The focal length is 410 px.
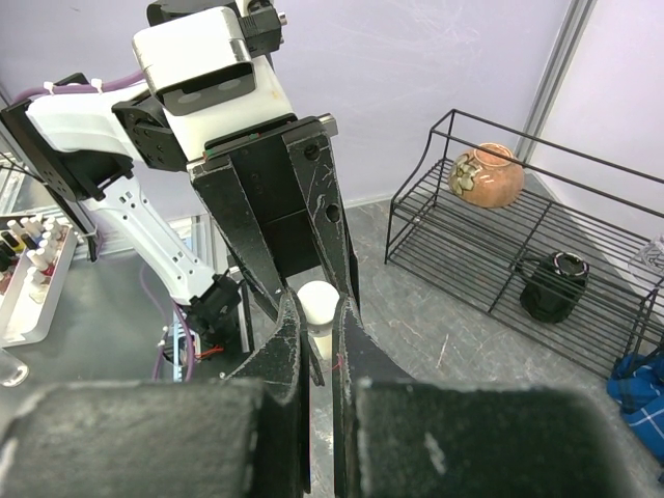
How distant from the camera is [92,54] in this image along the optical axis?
0.632 metres

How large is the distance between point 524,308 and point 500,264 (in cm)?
10.7

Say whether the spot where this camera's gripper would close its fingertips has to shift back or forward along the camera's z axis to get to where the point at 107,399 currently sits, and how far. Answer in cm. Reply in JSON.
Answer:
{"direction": "back", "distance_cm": 11.5}

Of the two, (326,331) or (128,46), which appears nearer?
(326,331)

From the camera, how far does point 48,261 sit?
788 mm

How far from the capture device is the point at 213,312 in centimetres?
60.4

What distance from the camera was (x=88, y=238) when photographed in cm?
83.9

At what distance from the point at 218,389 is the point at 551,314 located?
0.762m

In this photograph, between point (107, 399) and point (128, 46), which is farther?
point (128, 46)

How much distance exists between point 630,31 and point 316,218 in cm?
79.2

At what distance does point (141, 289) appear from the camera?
79.6 centimetres

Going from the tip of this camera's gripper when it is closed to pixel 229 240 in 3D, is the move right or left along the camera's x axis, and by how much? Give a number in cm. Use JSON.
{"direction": "left", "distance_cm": 4.8}

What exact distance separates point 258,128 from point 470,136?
2.795ft

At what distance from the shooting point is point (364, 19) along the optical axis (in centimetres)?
69.1

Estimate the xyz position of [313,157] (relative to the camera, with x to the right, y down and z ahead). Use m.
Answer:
(-0.008, -0.046, 0.201)

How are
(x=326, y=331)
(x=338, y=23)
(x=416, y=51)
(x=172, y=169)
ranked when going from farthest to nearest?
(x=416, y=51) → (x=338, y=23) → (x=172, y=169) → (x=326, y=331)

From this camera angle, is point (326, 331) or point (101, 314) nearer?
point (326, 331)

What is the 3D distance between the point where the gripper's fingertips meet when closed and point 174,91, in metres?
0.105

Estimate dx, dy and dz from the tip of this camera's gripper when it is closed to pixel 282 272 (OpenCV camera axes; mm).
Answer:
(-28, -7, 104)

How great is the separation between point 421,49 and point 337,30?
0.171m

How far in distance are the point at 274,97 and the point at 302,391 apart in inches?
6.58

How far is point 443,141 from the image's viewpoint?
0.933 meters

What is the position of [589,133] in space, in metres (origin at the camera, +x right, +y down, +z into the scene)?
(0.525, -0.236, 0.812)

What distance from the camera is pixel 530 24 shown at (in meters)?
0.772

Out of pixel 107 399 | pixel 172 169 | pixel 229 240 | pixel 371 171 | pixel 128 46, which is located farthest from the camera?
pixel 371 171

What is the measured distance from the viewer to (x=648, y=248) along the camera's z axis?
0.580 m

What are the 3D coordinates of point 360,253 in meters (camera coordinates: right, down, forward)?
(0.062, 0.008, 0.834)
